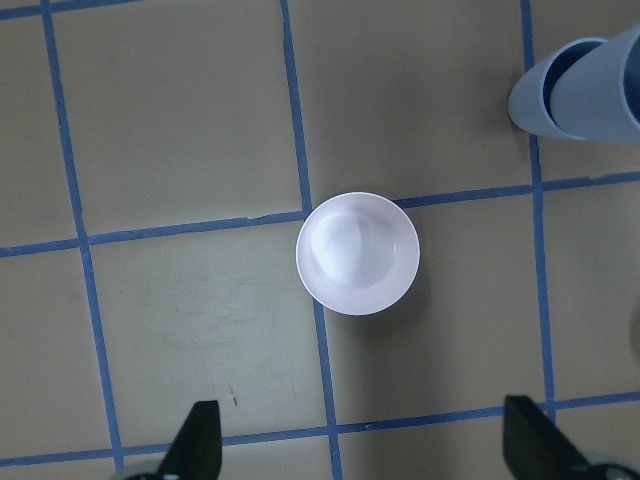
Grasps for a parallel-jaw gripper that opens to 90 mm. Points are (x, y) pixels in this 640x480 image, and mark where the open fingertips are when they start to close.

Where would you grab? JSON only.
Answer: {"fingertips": [[374, 241], [418, 220]]}

